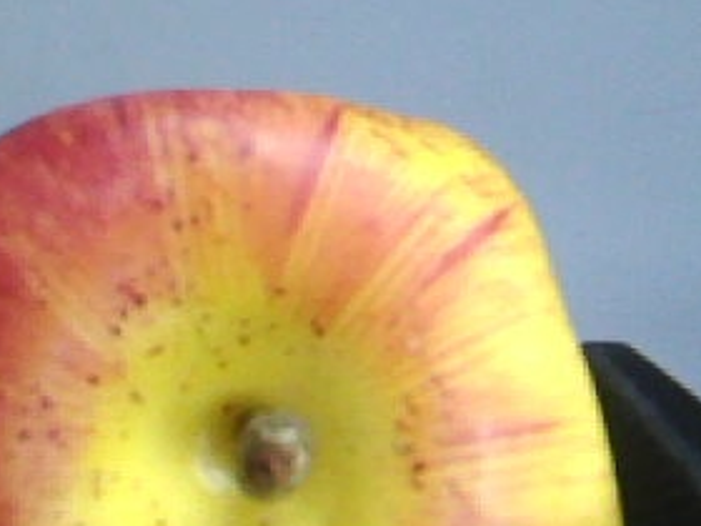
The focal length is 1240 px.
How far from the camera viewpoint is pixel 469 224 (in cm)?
10.8

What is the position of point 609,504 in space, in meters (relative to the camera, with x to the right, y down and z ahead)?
(0.021, 0.019, 0.106)

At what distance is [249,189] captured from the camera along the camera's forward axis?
104 mm

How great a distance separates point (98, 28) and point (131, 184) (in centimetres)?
128.1

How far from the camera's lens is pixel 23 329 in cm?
9.8

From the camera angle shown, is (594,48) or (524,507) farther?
(594,48)

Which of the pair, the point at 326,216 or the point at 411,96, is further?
the point at 411,96

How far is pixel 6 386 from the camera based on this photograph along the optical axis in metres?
0.097

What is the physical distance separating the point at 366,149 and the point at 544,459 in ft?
0.096

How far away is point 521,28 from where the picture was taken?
136.3 cm

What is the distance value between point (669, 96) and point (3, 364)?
1301 mm

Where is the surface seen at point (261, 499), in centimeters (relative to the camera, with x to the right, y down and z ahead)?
(-0.7, 1.9, 10.3)

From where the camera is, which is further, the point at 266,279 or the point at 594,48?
the point at 594,48

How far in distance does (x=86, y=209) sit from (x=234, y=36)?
126.5cm

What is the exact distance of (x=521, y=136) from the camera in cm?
130.0

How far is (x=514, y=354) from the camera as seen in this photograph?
0.106 m

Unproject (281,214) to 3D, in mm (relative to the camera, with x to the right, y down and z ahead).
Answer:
(-6, -4, 104)

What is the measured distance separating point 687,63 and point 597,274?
283 millimetres

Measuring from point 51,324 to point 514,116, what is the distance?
1238mm

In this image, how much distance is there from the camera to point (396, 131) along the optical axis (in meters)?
0.112

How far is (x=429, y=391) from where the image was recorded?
104 millimetres
